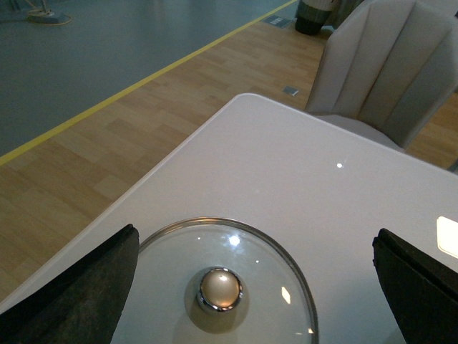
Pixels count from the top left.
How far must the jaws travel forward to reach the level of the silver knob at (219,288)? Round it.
The approach depth from the fingertips to the silver knob at (219,288) is about 4in.
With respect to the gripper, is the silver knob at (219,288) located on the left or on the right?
With the gripper as reference, the silver knob at (219,288) sits to the left.
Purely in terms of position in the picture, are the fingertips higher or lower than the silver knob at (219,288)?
In the picture, the fingertips appear higher than the silver knob at (219,288).
